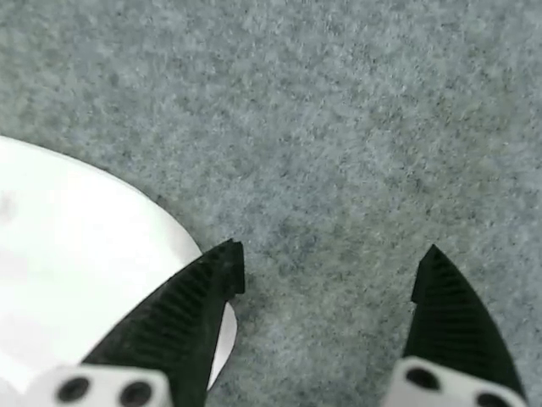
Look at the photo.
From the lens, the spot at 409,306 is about 168 mm away.
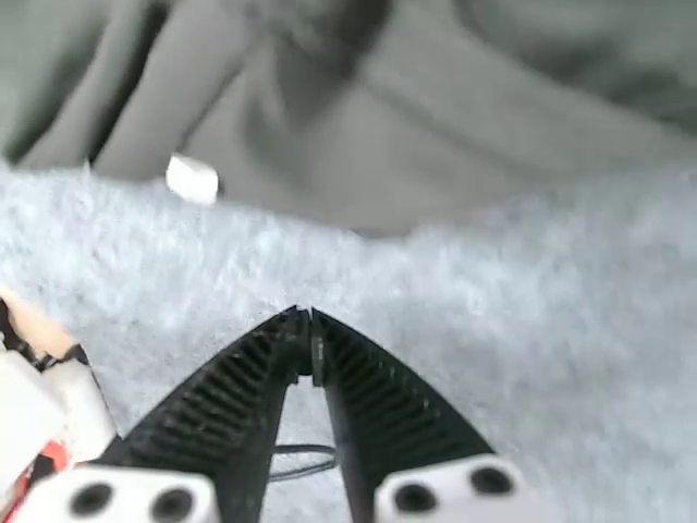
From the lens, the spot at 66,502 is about 72 mm away.
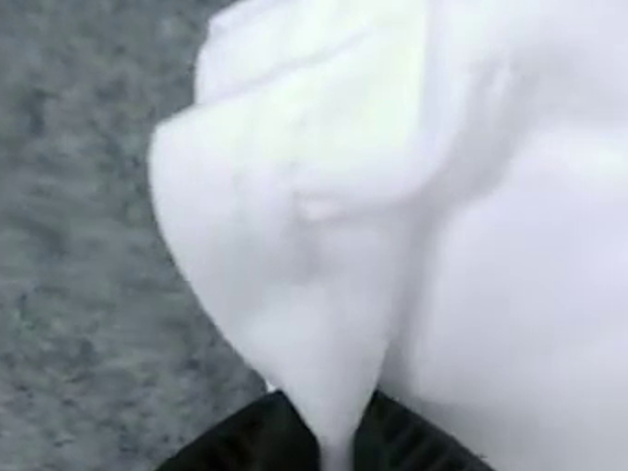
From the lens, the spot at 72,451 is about 127 mm away.
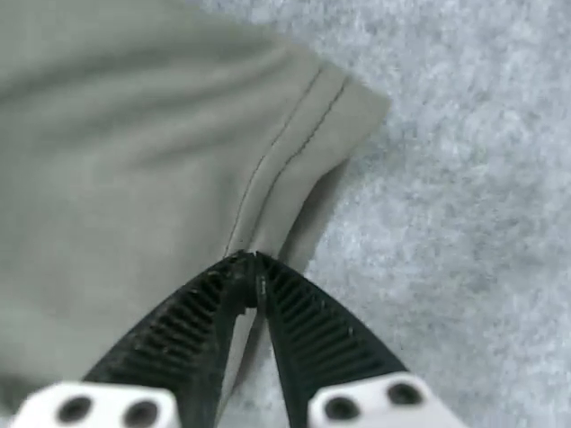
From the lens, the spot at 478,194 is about 143 mm away.
